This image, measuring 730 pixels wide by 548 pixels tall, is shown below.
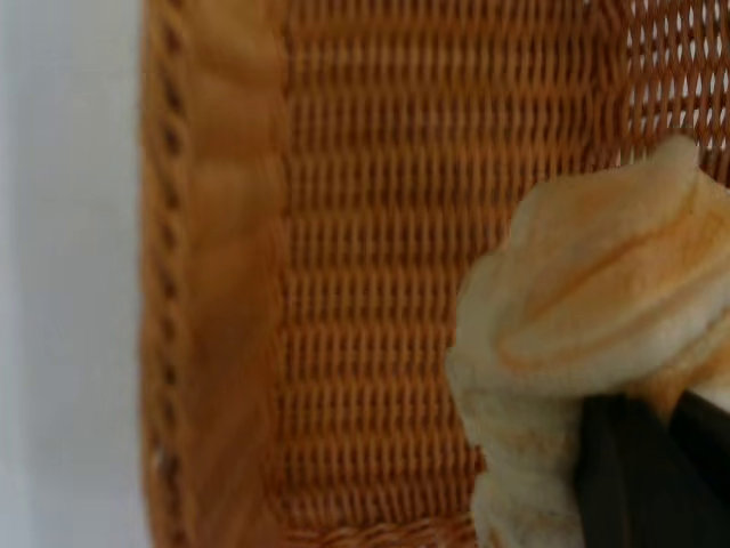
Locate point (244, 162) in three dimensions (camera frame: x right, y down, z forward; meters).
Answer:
(-0.045, -0.042, 0.244)

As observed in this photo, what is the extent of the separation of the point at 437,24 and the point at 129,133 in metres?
0.130

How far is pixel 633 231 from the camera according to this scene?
0.111 metres

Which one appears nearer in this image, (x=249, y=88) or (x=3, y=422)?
(x=249, y=88)

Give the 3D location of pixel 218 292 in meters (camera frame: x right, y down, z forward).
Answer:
(-0.051, 0.004, 0.232)

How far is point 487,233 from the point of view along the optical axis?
286 mm

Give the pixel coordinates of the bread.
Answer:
[593, 296]

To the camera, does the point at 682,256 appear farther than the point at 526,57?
No

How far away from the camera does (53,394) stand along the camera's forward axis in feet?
0.978

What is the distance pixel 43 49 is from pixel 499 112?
0.590ft

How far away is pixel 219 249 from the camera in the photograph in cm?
23.0

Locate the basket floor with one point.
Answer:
[376,285]

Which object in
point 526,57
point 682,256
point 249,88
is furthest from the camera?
point 526,57

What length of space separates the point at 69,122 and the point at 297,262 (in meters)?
0.106

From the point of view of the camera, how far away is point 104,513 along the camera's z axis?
0.311 m

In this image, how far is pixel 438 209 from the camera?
284 mm

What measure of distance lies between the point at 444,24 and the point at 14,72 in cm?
16.8

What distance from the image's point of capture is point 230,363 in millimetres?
246

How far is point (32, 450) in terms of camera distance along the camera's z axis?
301 millimetres
